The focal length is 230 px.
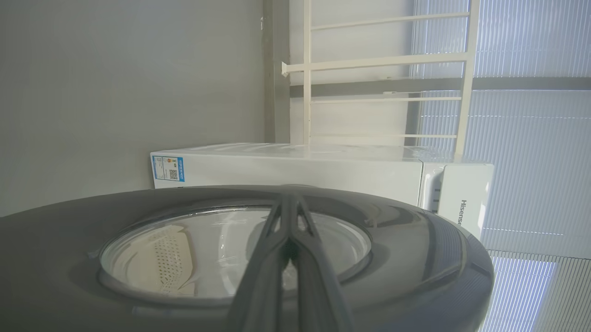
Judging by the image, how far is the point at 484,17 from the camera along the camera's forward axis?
3.005 ft

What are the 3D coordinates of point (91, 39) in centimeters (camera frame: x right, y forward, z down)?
(-43.2, 44.7, -25.9)

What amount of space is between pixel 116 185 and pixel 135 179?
0.045 m

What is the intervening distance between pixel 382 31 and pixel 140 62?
0.977 meters

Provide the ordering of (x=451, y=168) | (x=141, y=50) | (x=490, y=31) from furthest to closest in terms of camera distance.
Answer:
(x=490, y=31) → (x=141, y=50) → (x=451, y=168)

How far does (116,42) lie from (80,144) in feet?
0.805

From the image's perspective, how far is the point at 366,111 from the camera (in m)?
1.126

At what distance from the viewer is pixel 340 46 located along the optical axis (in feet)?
3.551

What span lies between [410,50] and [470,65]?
25.1 cm

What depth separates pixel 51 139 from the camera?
400mm

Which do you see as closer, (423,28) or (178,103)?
(178,103)

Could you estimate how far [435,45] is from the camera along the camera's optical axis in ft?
3.123

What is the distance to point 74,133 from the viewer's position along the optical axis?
17.05 inches

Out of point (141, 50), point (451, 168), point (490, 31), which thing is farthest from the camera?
point (490, 31)

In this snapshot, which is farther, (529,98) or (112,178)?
(529,98)

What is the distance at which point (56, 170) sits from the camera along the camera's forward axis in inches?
16.08

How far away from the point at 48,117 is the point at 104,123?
98 mm

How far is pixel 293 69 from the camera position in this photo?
1.107 m

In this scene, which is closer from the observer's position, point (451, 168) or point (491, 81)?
point (451, 168)

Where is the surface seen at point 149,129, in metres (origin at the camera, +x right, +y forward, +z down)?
(-0.388, 0.587, -0.086)

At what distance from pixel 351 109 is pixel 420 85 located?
0.330 m

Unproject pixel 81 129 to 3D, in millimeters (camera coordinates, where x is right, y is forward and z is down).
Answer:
(-443, 443, -66)

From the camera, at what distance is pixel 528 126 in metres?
0.953
